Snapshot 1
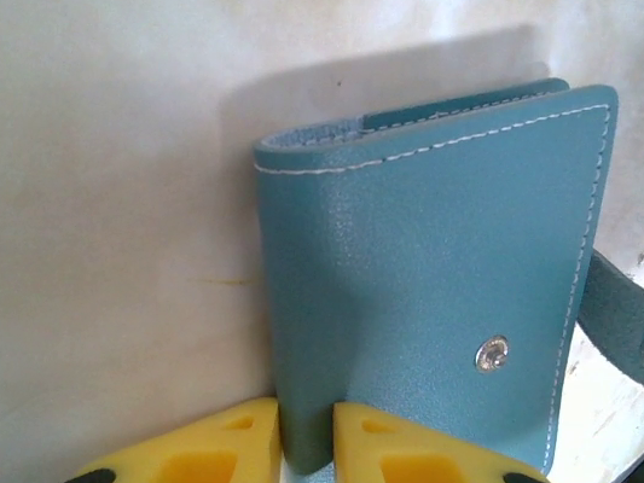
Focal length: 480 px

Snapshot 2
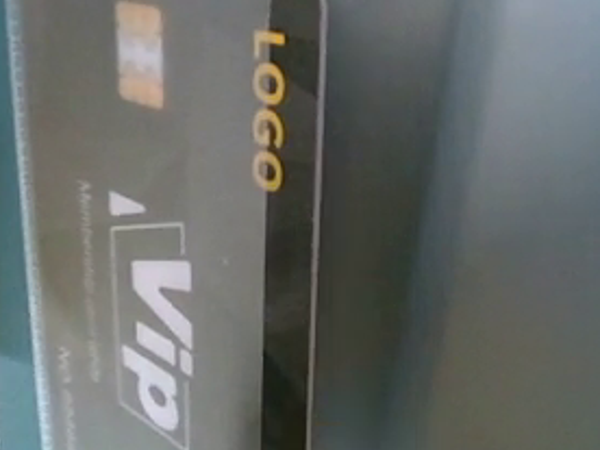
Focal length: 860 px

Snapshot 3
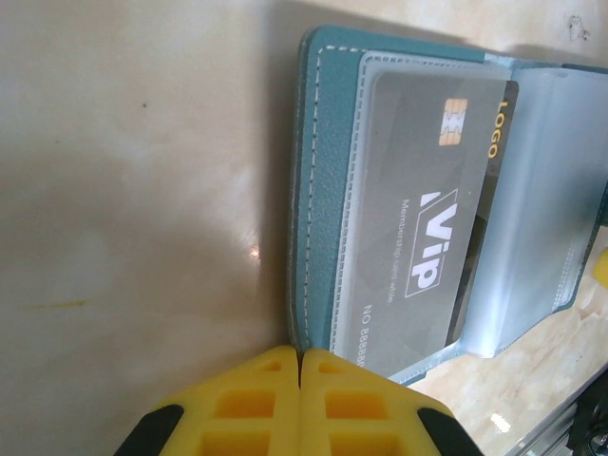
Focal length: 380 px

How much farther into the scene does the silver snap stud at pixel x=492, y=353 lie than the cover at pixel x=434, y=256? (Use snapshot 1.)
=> 20 millimeters
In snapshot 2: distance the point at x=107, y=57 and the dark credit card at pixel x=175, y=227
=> 22 millimeters
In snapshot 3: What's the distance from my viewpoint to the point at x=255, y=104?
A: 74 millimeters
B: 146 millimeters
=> A
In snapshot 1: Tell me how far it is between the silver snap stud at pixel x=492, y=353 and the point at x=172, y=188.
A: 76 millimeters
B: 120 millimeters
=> A
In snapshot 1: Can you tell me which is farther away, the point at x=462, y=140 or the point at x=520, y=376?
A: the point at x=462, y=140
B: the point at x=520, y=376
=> B
